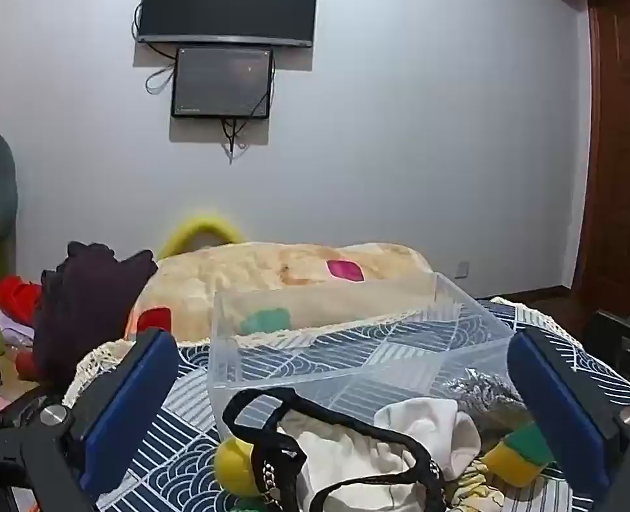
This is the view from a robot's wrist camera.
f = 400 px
**What is the depth value of the point at (540, 110) (centimeters)? A rough figure will do. Say it as you would aloud.**
One hundred eighty-eight centimetres.

**Say the depth of the point at (566, 436). Give it in centimeters. A rough figure will do. Say it as you would aloud.**
Seven centimetres.

**What is the distance between the point at (566, 436) and the point at (540, 110), measured point to point (centimeters)? A rough figure will do. Say it as you would aloud.**
Two hundred thirty-four centimetres.

**What is the distance between the camera and the point at (343, 386) (centimeters)? A rough figure will do. Say it as you would aloud.**
Twenty-eight centimetres.

**Please compute the straight-line distance between the point at (458, 473) and the point at (343, 386). Give it in centimeters. A rough figure will do. Say it as you would aloud.**
Eleven centimetres.

**checking depth order, the point at (458, 473) or the point at (525, 258) nearer the camera?**
The point at (458, 473).

**what is distance between the point at (598, 10) and the point at (525, 258)
Give it in centimeters. A rough figure will do. Say it as you would aloud.**
One hundred sixty-eight centimetres.

